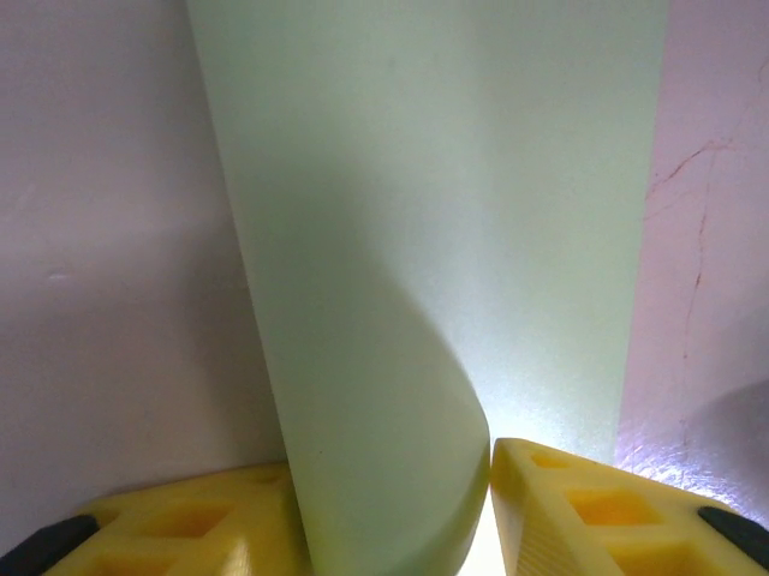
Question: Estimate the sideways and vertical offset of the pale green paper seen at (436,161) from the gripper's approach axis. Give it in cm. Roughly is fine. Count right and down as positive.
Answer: 1, -6

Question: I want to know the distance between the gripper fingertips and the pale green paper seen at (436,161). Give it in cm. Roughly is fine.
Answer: 6

